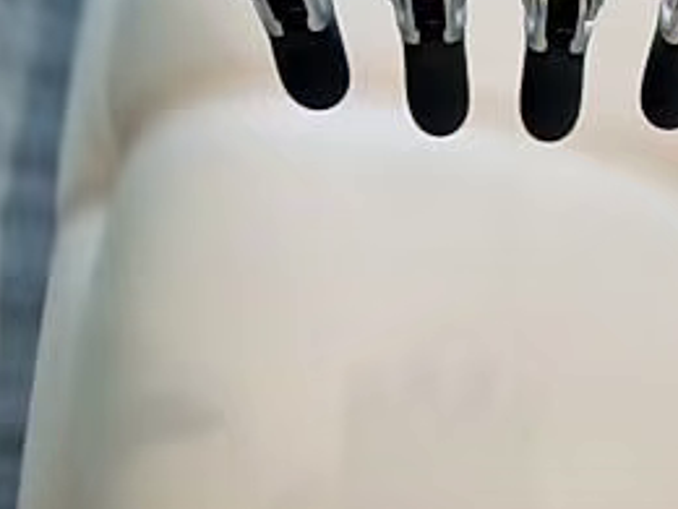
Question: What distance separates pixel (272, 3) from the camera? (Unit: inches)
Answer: Roughly 6.2 in.

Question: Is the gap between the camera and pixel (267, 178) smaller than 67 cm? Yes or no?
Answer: Yes

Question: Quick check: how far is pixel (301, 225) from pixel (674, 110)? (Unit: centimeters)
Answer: About 16.2 cm.

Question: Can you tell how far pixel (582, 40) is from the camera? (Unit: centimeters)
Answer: The camera is 16.6 cm from pixel (582, 40).

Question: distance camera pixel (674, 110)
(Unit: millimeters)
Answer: I'd say 156 mm.

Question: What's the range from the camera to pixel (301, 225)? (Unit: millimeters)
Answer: I'd estimate 296 mm.

